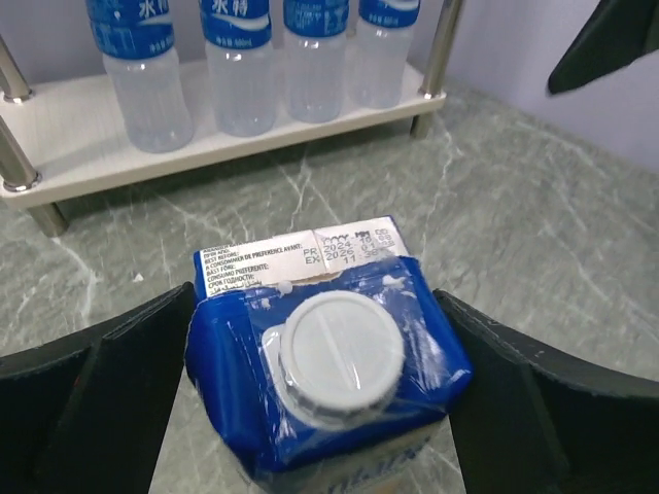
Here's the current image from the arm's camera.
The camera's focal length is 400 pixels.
Tell me the distance between the camera and the surface at (549, 351).
1) 4.4 cm 2) 12.9 cm 3) 9.0 cm 4) 6.3 cm

3

For my depth test, please say which of the surface at (171, 479) and the surface at (571, 148) is the farther object.
1) the surface at (171, 479) 2) the surface at (571, 148)

2

Would the surface at (533, 439) be more than 12 cm from the camera in this shot?
1) No 2) Yes

1

How far away from the viewer does the surface at (102, 446) sit?
1) 4.2 cm 2) 6.1 cm 3) 13.0 cm 4) 8.9 cm

4

